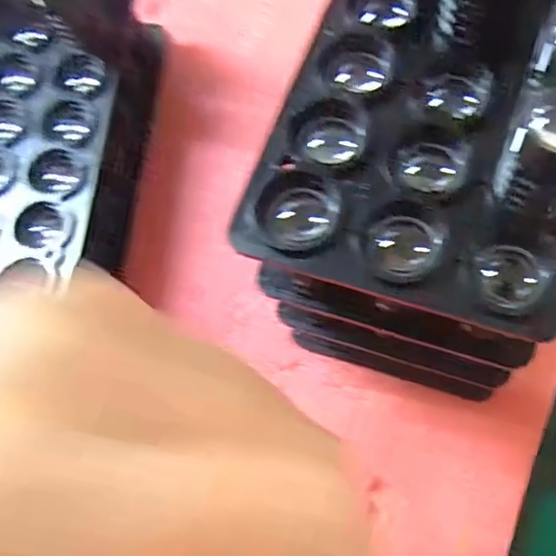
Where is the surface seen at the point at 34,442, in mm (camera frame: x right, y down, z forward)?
(-103, 76, 246)

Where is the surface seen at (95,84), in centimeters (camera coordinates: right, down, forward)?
(-8.1, -9.0, 28.1)

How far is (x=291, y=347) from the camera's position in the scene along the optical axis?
0.247 metres

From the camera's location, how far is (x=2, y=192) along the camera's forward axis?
26.4 cm

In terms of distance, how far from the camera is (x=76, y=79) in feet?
0.927

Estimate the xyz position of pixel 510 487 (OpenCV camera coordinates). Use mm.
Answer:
(103, 93, 199)

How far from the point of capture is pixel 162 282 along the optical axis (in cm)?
27.1

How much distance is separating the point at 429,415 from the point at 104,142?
0.650ft

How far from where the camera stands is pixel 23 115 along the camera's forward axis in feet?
0.920

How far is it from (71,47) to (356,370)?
0.209 m

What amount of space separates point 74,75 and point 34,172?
5.4 centimetres

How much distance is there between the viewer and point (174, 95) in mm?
323

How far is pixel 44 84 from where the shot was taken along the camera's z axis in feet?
0.934

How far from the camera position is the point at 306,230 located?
15.3 cm

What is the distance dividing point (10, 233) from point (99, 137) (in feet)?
0.191

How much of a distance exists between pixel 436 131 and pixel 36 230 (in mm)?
179

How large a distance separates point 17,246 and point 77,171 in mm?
42

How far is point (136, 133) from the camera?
0.993 ft
